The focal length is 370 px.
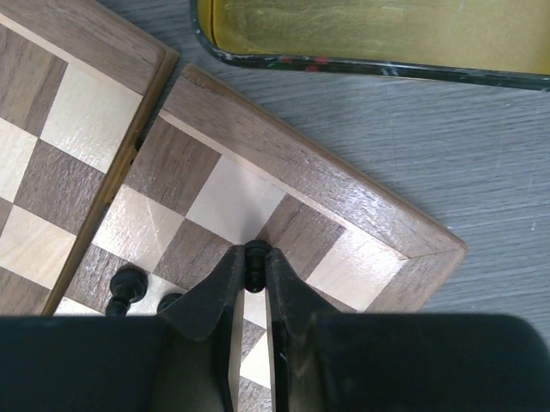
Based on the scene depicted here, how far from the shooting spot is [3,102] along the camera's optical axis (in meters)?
0.130

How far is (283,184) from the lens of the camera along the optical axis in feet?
0.489

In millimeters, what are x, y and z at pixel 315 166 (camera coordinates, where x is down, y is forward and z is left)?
(-15, 148, -16)

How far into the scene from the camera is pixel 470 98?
0.549 feet

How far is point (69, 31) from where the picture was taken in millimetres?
124

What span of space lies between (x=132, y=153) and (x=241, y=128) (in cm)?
4.3

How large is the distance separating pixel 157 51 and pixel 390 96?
99 millimetres

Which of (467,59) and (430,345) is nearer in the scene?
(430,345)

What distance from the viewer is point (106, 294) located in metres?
0.161

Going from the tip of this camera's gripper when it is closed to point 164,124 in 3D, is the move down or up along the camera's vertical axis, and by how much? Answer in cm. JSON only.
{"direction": "up", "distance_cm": 5.0}

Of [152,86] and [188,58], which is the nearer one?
[152,86]

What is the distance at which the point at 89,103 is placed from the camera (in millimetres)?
132

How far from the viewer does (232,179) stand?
147 millimetres

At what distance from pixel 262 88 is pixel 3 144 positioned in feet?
0.342

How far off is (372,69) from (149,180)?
90mm

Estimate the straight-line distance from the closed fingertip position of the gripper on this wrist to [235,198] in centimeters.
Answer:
2.4

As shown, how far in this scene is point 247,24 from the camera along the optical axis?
147mm

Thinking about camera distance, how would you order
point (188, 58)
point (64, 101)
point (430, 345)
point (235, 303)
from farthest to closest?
1. point (188, 58)
2. point (64, 101)
3. point (235, 303)
4. point (430, 345)

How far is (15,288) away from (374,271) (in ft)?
0.518

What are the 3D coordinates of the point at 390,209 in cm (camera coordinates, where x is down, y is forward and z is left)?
(0.2, 15.6, -4.8)

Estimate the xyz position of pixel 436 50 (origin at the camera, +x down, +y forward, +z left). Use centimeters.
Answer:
(-6.4, 15.5, -6.6)

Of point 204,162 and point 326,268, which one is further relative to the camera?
point 326,268

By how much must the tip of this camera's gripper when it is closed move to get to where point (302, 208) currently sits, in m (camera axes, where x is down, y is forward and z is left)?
(-0.019, 0.004, -0.020)

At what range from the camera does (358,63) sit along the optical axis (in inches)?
4.24

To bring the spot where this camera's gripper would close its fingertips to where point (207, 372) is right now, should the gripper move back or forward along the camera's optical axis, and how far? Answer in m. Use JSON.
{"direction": "back", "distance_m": 0.091}

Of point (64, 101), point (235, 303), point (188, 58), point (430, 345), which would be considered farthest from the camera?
point (188, 58)

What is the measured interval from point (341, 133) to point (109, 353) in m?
0.152
